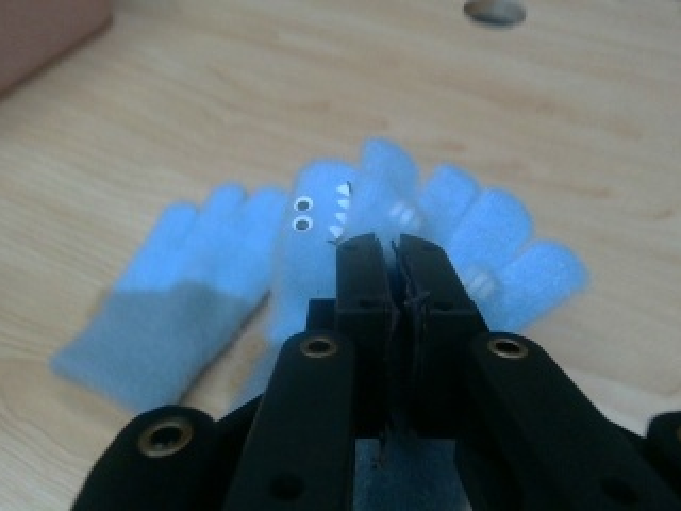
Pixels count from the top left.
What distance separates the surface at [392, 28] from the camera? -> From where the picture was taken, the surface at [392, 28] is about 35.7 centimetres away.
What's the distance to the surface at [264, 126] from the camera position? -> Measured from the camera, the surface at [264, 126] is 29.3 centimetres away.
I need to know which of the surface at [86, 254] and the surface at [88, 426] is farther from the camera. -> Between the surface at [86, 254] and the surface at [88, 426], the more distant from the lens is the surface at [86, 254].
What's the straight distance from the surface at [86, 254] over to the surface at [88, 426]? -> distance from the surface at [86, 254] to the surface at [88, 426] is roughly 9.0 centimetres
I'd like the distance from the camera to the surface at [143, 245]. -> The z-distance from the camera to the surface at [143, 245] is 23.3 centimetres.
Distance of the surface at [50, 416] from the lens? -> The distance from the camera to the surface at [50, 416] is 19.2 centimetres.
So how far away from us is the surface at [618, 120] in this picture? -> The distance from the camera to the surface at [618, 120] is 29.4 centimetres.
